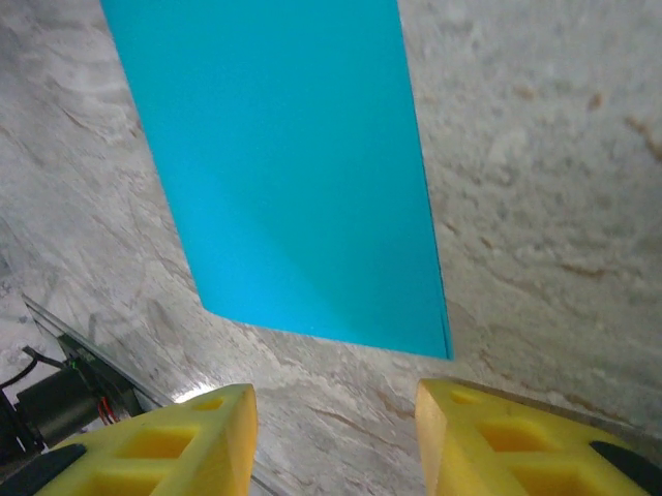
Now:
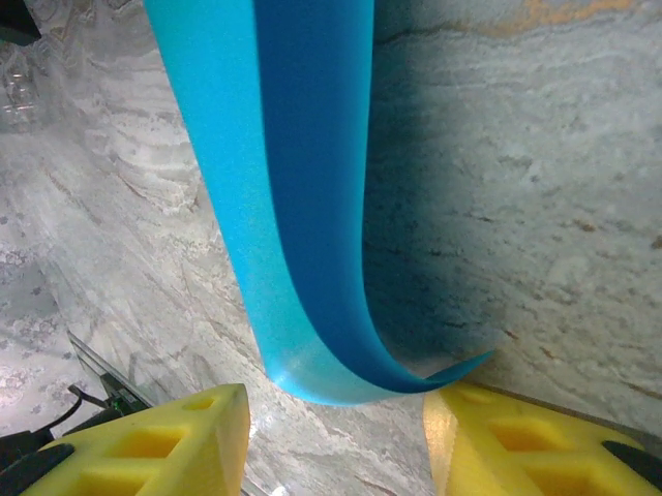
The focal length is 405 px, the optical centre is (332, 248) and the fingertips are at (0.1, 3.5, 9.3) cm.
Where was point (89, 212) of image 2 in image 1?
[31, 153]
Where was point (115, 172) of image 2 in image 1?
[54, 101]
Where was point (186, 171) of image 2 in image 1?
[127, 89]
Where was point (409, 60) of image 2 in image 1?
out of view
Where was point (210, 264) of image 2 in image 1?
[157, 194]
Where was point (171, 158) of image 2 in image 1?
[110, 76]
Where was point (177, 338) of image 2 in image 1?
[130, 284]
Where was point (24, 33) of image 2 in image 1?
out of view
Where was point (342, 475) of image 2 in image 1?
[295, 407]
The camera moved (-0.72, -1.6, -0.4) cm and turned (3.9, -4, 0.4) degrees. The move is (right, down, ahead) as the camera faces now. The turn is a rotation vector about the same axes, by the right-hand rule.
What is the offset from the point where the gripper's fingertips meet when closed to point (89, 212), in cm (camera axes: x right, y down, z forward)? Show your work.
In image 1: (31, 153)
Lens distortion: small
With the camera's turn undone = (31, 153) rotated by (-3.9, 4, -0.4) degrees = (76, 187)
Shift in y = 187 - 212 = -25 px
Pixels from centre = 187 - 248 = -61 px
Depth = (focal length * move down - pixels from centre * move ahead) / shift = (405 * (-1.6) - (-61) * (-0.4)) / (-25) = (-648 - 24.4) / (-25) = -672.4 / (-25) = 26.9 cm
Right of the camera: about -16.3 cm
Down from the camera: about -2.4 cm
Offset = (right, down, depth) - fingertips = (-16.3, -2.4, 26.9) - (0.1, 3.5, 9.3) = (-16.4, -5.9, 17.6) cm
If I closed now, would that point be between the fingertips? no
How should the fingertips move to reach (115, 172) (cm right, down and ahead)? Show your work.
In image 1: (54, 101)
Lens distortion: small
With the camera's turn undone = (54, 101) rotated by (-3.9, 4, -0.4) degrees = (98, 139)
Shift in y = 139 - 172 = -33 px
Pixels from centre = 139 - 248 = -109 px
Depth = (focal length * move down - pixels from centre * move ahead) / shift = (405 * (-1.6) - (-109) * (-0.4)) / (-33) = (-648 - 43.6) / (-33) = -691.6 / (-33) = 21.0 cm
Right of the camera: about -11.4 cm
Down from the camera: about -4.0 cm
Offset = (right, down, depth) - fingertips = (-11.4, -4.0, 21.0) - (0.1, 3.5, 9.3) = (-11.5, -7.5, 11.7) cm
If I closed now, would that point be between the fingertips? no
